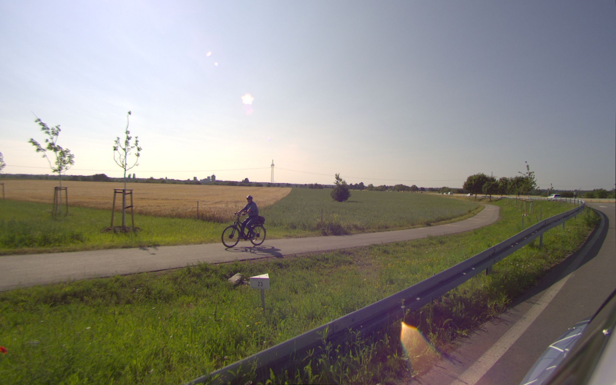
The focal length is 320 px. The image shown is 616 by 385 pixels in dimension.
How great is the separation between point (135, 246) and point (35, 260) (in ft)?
8.40

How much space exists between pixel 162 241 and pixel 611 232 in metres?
15.4

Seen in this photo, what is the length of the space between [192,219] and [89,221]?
5.04 meters

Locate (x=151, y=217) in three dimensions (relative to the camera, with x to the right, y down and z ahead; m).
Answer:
(-9.74, 1.74, 20.40)

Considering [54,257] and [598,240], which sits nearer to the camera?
[54,257]

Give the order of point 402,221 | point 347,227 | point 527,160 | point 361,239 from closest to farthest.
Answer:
point 361,239 < point 347,227 < point 402,221 < point 527,160

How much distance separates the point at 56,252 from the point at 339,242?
933cm

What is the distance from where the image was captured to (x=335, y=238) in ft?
47.8

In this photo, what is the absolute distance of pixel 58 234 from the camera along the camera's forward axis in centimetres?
990

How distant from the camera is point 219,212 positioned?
780 inches

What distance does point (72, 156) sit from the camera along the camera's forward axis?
821 inches

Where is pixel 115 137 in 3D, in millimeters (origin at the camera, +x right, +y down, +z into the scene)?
(-8162, -2153, 13845)

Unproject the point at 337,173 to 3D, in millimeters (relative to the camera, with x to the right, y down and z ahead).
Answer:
(7922, -3464, 76268)

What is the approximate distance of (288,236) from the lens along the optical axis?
14.3 meters

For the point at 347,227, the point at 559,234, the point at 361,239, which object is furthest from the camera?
the point at 347,227

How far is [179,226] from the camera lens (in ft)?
50.9

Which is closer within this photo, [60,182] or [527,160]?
[60,182]

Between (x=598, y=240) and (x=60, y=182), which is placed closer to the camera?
(x=598, y=240)

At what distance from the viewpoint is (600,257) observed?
7.17 metres

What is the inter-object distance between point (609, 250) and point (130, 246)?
42.8 feet

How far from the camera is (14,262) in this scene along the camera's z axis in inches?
286

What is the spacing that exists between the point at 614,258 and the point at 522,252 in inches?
74.0

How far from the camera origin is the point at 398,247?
12.7 meters
